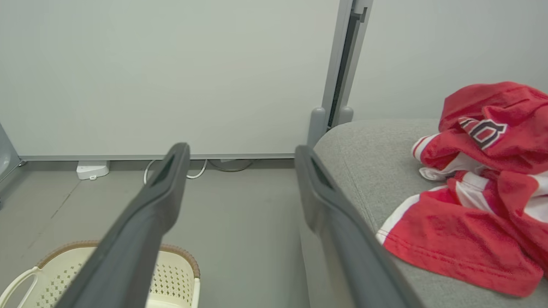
Operator: quick q: pixel 195,263 farther from cam than pixel 329,101? Answer yes or no.
Robot: No
Operator: What distance separates pixel 335,35 from pixel 103,108? Give it in inches. No need to be exact. Tell me briefly.
Robot: Best guess: 25 inches.
Operator: How far off is pixel 103,108 from whoever took this picture? Give it in inches. No need to be exact. Answer in a sentence.
Robot: It's 27 inches away.
Operator: Which is farther out, pixel 150,165 or pixel 420,156? Answer in a sentence.
Robot: It's pixel 150,165.
Operator: Determine the additional camera distance of pixel 335,35 over pixel 347,268. Give it in inches. No need to be exact. Tell me briefly.
Robot: Approximately 23 inches.
